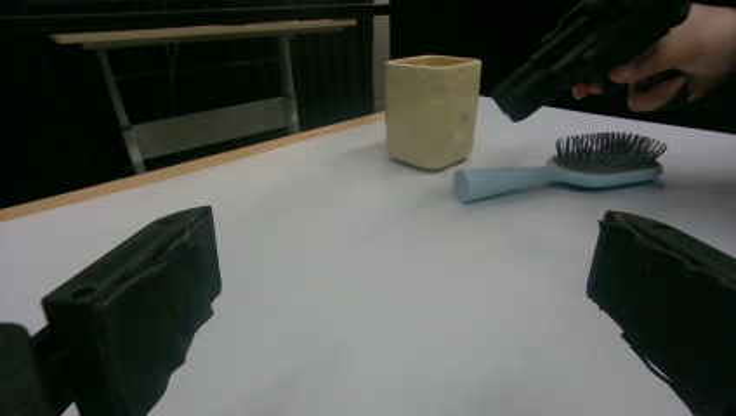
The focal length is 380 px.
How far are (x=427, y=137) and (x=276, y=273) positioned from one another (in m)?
0.220

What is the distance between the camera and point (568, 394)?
0.177m

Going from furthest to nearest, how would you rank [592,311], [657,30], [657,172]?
[657,172]
[657,30]
[592,311]

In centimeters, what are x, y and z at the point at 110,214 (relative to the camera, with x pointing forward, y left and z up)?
(35.3, 24.4, -0.5)

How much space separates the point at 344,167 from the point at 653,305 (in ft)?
1.265

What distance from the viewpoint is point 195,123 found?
169.8cm

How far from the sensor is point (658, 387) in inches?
7.08

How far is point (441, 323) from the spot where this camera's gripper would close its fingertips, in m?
0.127

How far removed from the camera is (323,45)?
1900 mm

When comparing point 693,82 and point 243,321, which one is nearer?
point 243,321

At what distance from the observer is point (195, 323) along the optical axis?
8.0 centimetres

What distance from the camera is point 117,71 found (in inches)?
60.01

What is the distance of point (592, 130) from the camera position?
53.6 centimetres

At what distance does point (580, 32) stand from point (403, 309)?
0.259 m

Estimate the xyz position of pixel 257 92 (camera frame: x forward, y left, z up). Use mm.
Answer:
(1813, 533, 559)

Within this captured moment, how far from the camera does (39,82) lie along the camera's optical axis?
1.337m

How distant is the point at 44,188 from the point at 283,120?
1028mm

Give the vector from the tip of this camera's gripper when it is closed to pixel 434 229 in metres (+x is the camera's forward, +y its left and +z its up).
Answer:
(0.200, -0.046, -0.010)

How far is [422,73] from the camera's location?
373 mm

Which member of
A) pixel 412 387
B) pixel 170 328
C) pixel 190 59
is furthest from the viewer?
pixel 190 59

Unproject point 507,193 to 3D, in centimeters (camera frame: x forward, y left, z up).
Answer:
(37.0, -13.7, 1.5)

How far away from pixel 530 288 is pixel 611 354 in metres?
0.058

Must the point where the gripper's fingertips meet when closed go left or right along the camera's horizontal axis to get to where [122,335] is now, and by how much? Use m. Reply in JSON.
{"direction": "left", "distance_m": 0.049}

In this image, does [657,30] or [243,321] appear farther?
[657,30]

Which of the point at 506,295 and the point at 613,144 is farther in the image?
the point at 613,144

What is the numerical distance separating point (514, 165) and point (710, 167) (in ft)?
0.691

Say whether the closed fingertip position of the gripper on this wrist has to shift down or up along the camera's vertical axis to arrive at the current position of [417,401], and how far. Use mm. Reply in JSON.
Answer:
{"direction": "down", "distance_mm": 84}
